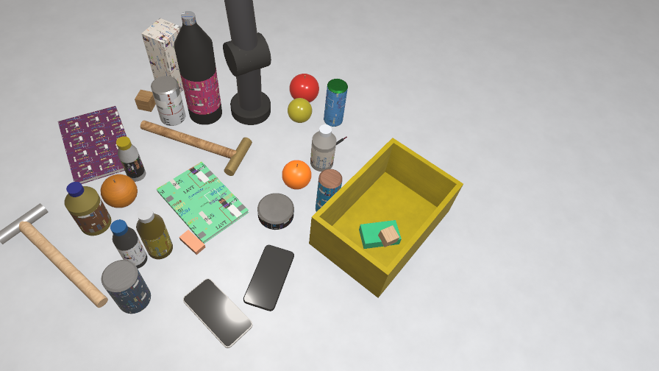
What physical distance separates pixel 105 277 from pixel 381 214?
618 millimetres

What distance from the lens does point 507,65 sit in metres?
1.54

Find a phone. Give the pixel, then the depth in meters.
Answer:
(268, 277), 1.060 meters

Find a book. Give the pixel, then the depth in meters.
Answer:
(202, 202), 1.152 meters

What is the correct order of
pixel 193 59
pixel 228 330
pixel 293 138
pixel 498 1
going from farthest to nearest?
pixel 498 1 > pixel 293 138 > pixel 193 59 > pixel 228 330

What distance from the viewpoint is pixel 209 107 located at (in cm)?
125.6

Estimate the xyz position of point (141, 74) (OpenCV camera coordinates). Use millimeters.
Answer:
(-536, -316, 1388)

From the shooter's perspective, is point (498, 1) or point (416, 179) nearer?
point (416, 179)

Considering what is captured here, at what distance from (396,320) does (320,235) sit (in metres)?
0.24

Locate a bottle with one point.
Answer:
[323, 149]

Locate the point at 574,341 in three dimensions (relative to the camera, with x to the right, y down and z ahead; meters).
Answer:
(0.526, 0.335, 1.043)

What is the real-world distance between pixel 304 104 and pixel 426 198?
39.9cm

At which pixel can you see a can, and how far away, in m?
(276,211), 1.126 m

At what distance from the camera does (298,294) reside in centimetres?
105.3

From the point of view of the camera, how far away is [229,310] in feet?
3.32

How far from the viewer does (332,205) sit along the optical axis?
1.06 meters

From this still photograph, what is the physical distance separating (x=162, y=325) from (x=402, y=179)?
65.0cm

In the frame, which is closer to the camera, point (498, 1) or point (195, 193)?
point (195, 193)

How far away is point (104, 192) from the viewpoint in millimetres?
1088

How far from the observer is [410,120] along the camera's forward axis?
137.3 cm

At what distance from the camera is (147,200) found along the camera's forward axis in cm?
115.4
